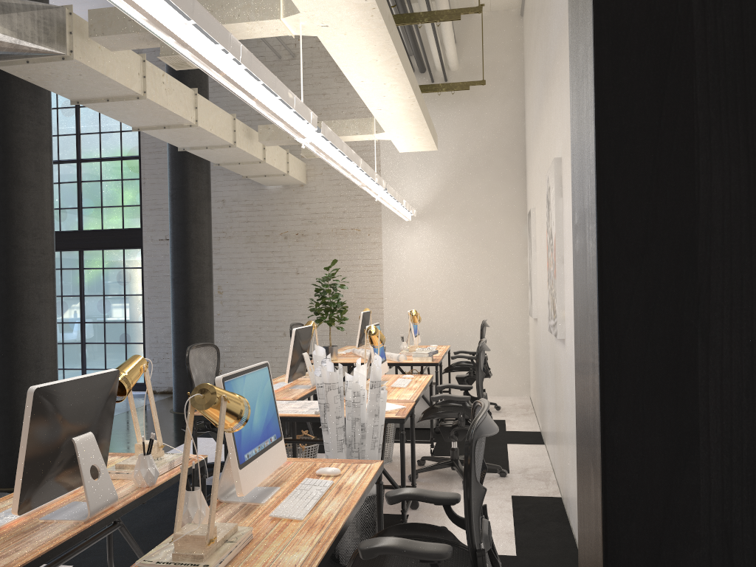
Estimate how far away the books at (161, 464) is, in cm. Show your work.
Edge pixels: (107, 470), (182, 460)
Actual span ≈ 32.7 cm
Span in the image = √((182 - 107)² + (470 - 460)²) = 76 px
Focal length ≈ 650 px
Distance from the camera = focal length × actual span / span in the image = 650 × 32.7 / 76 = 279.7 cm
